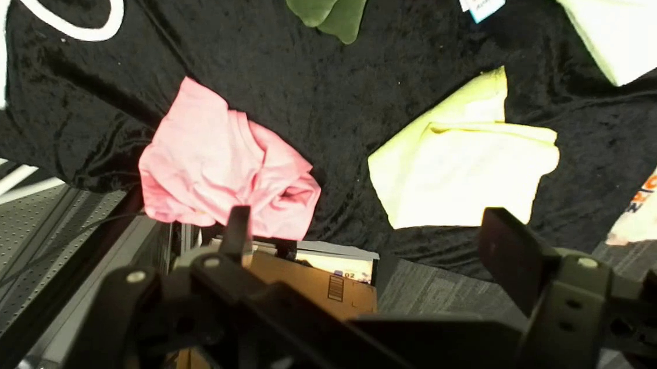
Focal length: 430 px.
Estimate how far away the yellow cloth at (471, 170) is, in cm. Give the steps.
True size ≈ 20.1 cm
Opposite edges: (392, 226), (534, 126)
Size in pixels = √((534 - 392)² + (226 - 126)²) = 174 px
Depth = focal length × true size / size in pixels = 430 × 20.1 / 174 = 49.7 cm
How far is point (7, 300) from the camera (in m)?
0.98
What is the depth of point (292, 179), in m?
0.53
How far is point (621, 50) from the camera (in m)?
0.41
